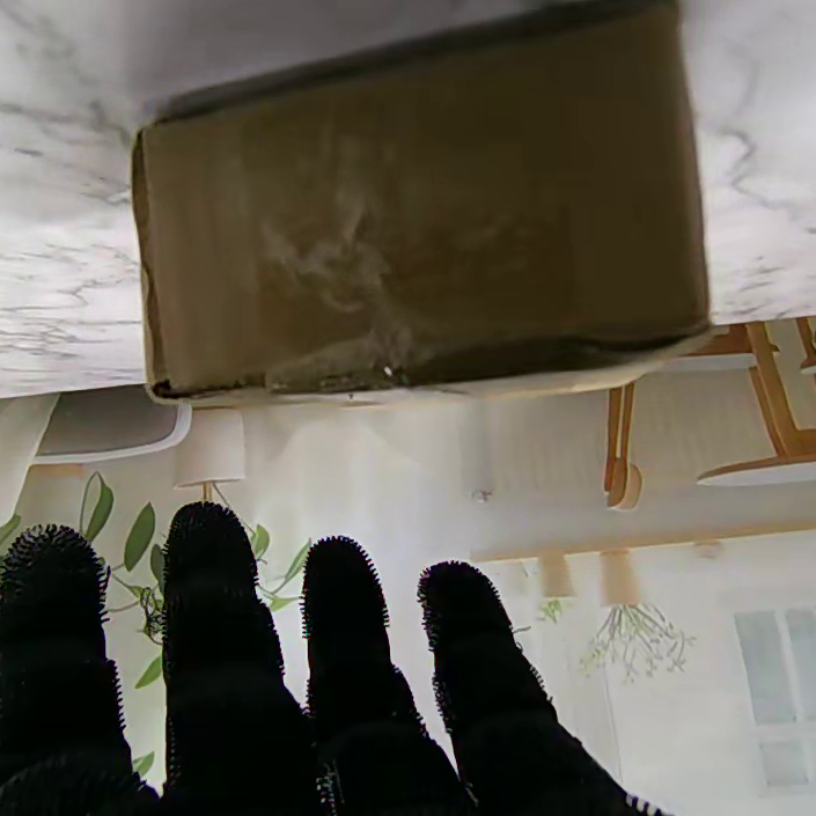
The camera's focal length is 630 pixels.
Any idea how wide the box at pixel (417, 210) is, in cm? about 4.7 cm
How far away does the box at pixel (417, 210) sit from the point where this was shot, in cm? about 8.7 cm
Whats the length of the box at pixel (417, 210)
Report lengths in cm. about 8.2 cm
